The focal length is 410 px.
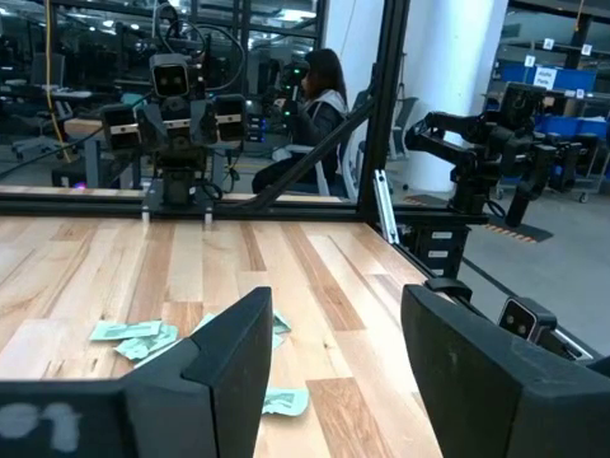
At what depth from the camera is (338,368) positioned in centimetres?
38.0

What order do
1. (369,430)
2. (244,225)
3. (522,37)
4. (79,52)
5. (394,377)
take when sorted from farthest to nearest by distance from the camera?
1. (522,37)
2. (79,52)
3. (244,225)
4. (394,377)
5. (369,430)

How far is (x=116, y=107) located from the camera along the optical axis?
0.535 m

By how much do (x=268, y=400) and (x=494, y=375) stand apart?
29.8 centimetres

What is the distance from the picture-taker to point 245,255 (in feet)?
2.063

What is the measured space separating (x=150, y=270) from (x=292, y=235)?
0.264 m

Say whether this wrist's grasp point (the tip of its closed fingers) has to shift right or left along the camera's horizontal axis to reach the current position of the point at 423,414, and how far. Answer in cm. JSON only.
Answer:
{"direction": "right", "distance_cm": 8.8}

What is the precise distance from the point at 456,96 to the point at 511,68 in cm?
98.8

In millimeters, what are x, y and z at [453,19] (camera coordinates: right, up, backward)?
(1350, 1907, -3751)

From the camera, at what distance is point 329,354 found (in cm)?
40.0

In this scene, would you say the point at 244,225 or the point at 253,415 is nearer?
the point at 253,415

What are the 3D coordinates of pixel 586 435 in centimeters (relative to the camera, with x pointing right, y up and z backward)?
(3.2, -2.4, -4.6)

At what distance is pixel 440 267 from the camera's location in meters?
0.934

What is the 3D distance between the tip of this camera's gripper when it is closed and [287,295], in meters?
0.412

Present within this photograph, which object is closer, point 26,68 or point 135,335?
point 135,335

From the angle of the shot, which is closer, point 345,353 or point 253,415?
point 253,415

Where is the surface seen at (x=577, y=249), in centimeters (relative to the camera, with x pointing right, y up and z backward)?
(232.4, -17.9, -348.2)

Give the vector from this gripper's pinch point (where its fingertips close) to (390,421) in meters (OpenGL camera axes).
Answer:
(0.058, -0.132, -0.214)

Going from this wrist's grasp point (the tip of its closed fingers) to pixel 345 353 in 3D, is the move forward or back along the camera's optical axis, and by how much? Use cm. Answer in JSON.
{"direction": "forward", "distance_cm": 29.5}

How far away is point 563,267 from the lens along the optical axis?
3.080 meters

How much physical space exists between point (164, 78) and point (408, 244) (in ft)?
1.921

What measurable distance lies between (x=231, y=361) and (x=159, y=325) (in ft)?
1.253

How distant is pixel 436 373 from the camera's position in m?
0.085

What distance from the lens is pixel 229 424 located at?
0.220 feet

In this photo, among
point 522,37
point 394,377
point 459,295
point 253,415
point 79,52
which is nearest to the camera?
point 253,415

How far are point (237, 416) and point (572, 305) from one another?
2.965 metres

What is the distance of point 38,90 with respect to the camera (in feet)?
12.460
